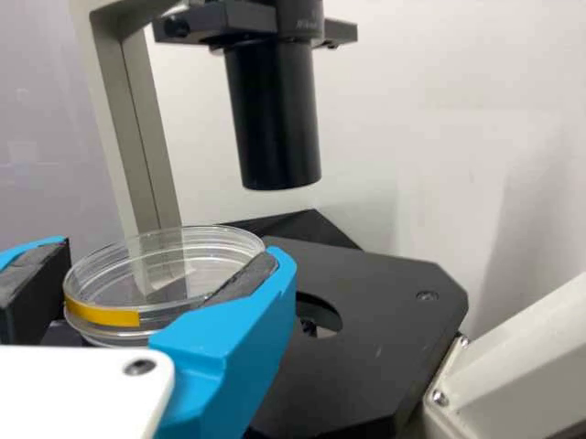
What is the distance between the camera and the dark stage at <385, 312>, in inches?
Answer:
About 9.4 inches
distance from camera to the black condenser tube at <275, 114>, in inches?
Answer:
About 8.3 inches
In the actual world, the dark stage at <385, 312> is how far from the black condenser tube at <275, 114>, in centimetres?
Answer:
About 12.7 centimetres
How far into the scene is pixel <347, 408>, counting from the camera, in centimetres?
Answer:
About 17.0 centimetres
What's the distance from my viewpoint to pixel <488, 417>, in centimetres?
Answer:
About 17.1 centimetres
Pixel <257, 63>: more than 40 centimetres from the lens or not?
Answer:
Nope
